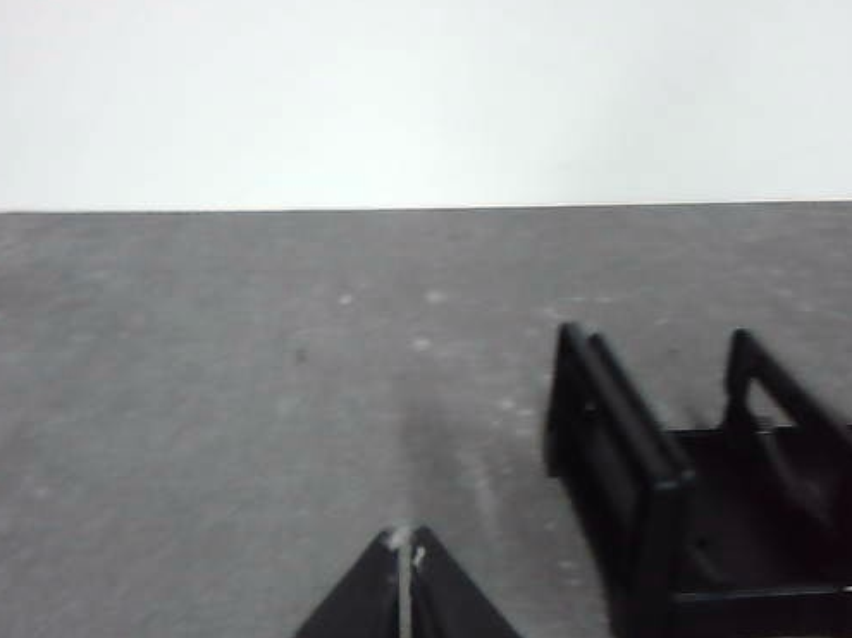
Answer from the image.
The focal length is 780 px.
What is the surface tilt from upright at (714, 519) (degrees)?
82°
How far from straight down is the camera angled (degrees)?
64°
